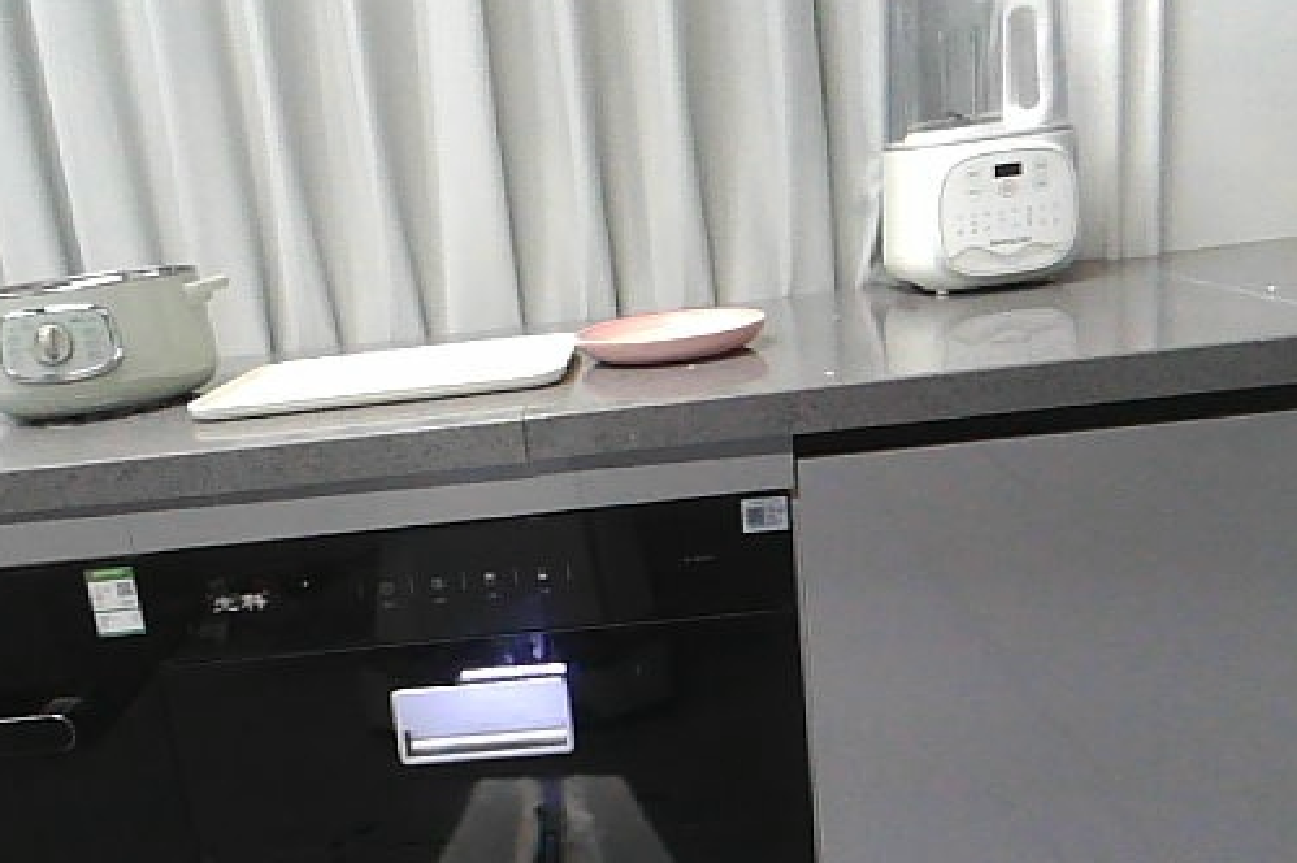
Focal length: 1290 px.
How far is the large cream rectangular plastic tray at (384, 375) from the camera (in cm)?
135.3
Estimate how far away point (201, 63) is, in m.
1.645
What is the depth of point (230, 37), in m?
1.646
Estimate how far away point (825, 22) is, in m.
1.590
